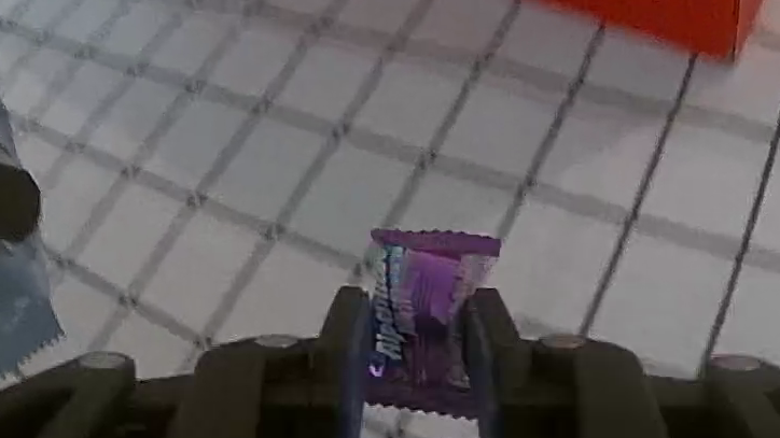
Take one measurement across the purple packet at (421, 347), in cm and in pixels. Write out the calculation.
True size ≈ 3.2 cm
Edge pixels: (413, 410), (436, 233)
Apparent size = sqrt((436 - 413)^2 + (410 - 233)^2) = 178 px
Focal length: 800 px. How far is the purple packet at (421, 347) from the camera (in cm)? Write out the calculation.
Distance from the camera = focal length * true size / apparent size = 800 * 3.2 / 178 = 14.4 cm
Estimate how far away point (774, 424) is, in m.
0.07
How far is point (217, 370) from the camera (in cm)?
8.7
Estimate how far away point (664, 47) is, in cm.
29.3
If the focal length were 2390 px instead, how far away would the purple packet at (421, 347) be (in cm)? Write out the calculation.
Distance from the camera = focal length * true size / apparent size = 2390 * 3.2 / 178 = 43.0 cm
